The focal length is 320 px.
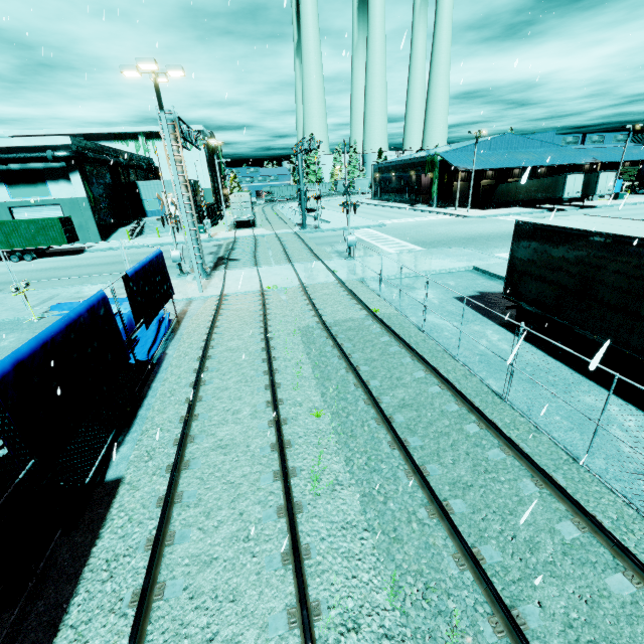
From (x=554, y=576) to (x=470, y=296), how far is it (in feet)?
43.0

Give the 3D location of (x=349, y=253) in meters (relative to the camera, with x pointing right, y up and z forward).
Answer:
(1.93, 4.81, 22.45)

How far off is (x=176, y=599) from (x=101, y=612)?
1.01 m

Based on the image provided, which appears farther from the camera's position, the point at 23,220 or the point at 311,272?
the point at 23,220

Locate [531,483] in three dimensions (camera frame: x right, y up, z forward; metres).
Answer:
(3.74, -2.88, 5.75)

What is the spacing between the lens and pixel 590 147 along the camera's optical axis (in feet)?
202

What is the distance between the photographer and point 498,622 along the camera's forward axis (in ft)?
13.1

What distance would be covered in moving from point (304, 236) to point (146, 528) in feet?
103

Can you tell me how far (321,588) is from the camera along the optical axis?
4.46 m

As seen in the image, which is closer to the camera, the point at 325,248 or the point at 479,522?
the point at 479,522

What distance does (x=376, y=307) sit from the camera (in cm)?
1395

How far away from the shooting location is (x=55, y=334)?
5.85 metres

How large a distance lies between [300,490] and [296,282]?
13473 mm

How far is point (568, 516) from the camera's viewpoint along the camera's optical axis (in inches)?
205

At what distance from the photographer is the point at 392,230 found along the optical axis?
3494 cm

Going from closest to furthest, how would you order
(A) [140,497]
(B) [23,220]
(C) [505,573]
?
1. (C) [505,573]
2. (A) [140,497]
3. (B) [23,220]

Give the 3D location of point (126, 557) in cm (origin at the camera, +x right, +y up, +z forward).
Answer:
(-304, -367, 501)

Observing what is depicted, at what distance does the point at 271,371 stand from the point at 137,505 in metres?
4.34

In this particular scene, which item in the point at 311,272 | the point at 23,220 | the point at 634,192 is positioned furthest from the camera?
the point at 634,192

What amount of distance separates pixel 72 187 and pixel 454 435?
145ft

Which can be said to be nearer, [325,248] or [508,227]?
[325,248]

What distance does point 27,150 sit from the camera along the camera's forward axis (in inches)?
1296

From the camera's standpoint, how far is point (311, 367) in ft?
32.8
